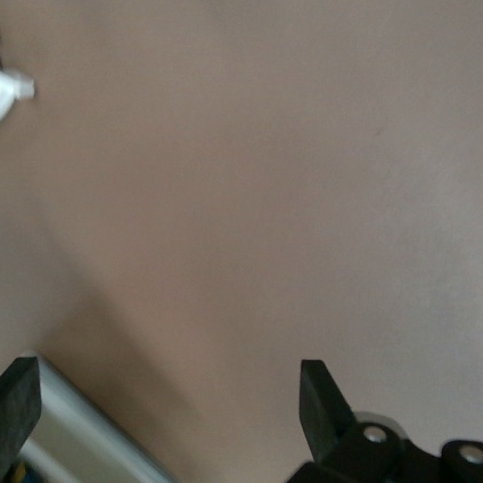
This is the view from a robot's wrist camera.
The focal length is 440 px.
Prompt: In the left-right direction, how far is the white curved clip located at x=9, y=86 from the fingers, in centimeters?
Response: That's 15.9 centimeters to the left.

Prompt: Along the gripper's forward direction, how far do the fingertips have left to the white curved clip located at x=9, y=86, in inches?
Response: Close to 9.6 inches.

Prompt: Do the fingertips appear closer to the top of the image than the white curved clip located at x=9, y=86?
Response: No.

